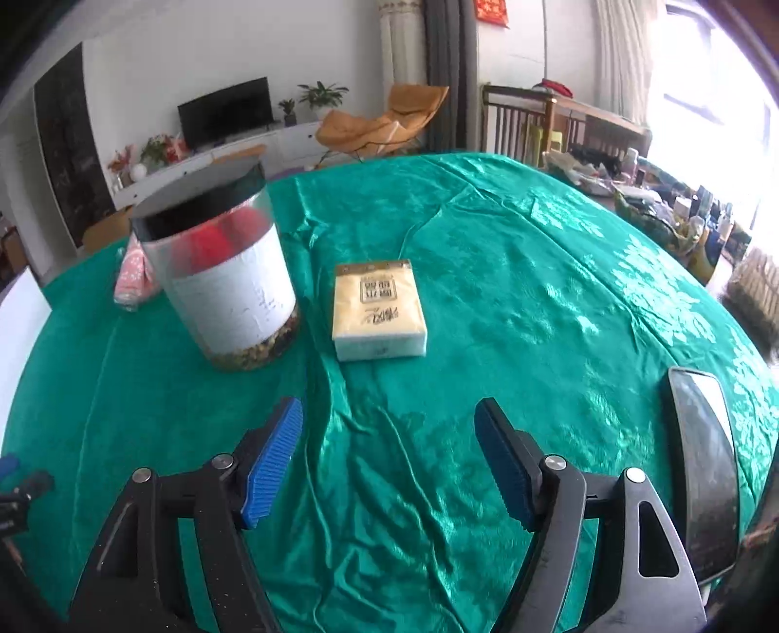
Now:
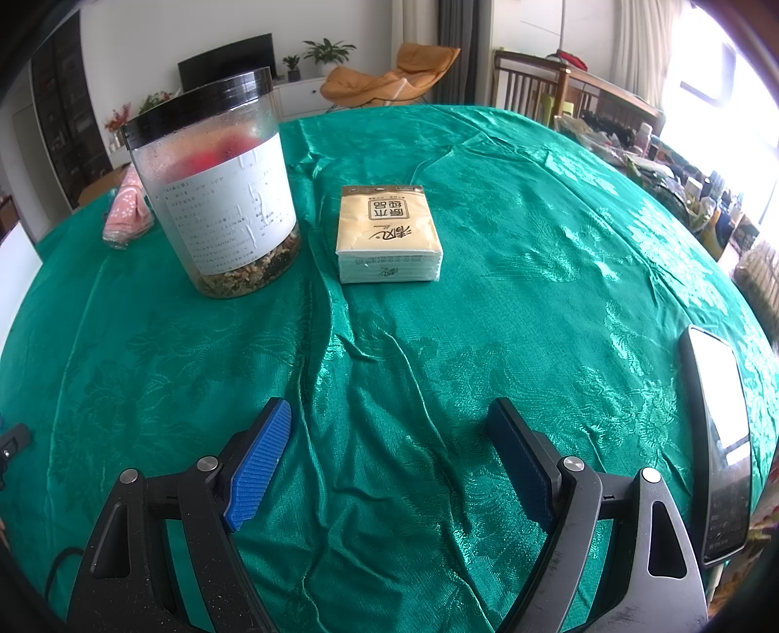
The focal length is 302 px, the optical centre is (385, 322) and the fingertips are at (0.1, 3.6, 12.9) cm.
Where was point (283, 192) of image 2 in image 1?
[282, 279]
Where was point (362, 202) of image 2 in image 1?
[354, 283]
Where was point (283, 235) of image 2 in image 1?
[284, 318]
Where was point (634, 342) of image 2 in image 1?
[612, 394]
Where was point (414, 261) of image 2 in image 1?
[402, 341]
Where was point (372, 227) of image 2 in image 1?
[363, 311]
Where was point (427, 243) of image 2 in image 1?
[413, 325]
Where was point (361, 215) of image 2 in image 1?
[354, 298]
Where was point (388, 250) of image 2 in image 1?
[379, 333]
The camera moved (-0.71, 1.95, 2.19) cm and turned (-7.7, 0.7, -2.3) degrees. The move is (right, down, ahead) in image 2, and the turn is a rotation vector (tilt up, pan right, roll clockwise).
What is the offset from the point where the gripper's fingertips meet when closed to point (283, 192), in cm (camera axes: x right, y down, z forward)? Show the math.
Same point in image 1: (282, 279)
Lens distortion: too large to triangulate
Depth by eye ≈ 14.9 cm
Right of the camera ≈ -5.6 cm
Down from the camera ≈ -7.2 cm
Offset = (right, down, depth) - fingertips = (-5.6, -7.2, 14.9) - (0.1, 3.6, 12.9) = (-5.7, -10.8, 2.0) cm
Between the fingers? no
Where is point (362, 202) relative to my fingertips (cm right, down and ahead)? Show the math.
Same point in image 1: (354, 283)
Lens distortion: too large to triangulate
Depth by eye ≈ 17.3 cm
Right of the camera ≈ -1.4 cm
Down from the camera ≈ -7.3 cm
Offset = (right, down, depth) - fingertips = (-1.4, -7.3, 17.3) - (0.1, 3.6, 12.9) = (-1.5, -10.9, 4.4) cm
Between the fingers? no
